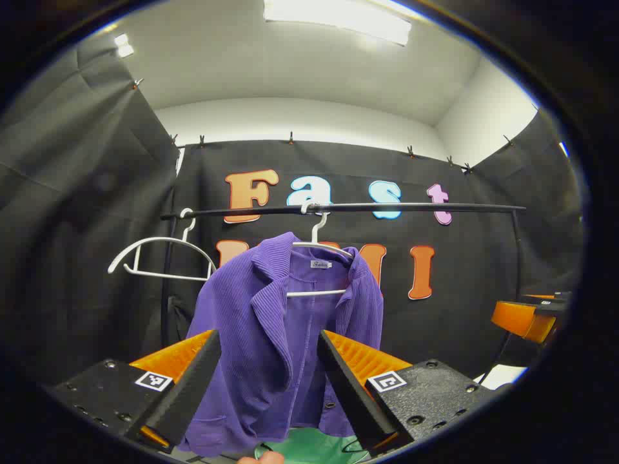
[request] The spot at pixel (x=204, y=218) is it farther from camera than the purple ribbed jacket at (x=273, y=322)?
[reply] Yes.
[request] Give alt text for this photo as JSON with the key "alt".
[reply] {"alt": "A gripper in front of a jacket hanging on a rail, with colourful letters on a dark backdrop behind"}
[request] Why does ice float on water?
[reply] Ice floats because it is less dense than liquid water.
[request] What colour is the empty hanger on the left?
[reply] The empty hanger is white.
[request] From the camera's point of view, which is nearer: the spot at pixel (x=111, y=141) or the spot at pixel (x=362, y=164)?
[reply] The spot at pixel (x=111, y=141).
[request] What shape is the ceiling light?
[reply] The ceiling light is rectangular.
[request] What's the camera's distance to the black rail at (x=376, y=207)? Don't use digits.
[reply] Thirty-six centimetres.
